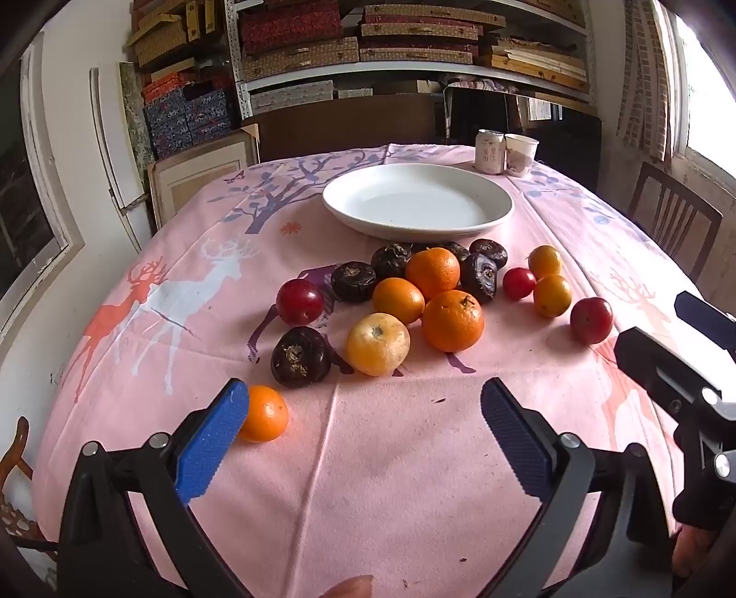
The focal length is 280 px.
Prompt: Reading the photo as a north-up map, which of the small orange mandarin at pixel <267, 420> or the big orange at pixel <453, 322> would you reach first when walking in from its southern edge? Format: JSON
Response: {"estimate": "the small orange mandarin"}

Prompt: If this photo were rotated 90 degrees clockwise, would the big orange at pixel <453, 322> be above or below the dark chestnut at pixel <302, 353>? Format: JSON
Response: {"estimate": "below"}

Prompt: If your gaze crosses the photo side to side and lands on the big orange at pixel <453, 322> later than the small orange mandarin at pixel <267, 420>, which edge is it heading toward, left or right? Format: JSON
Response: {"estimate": "right"}

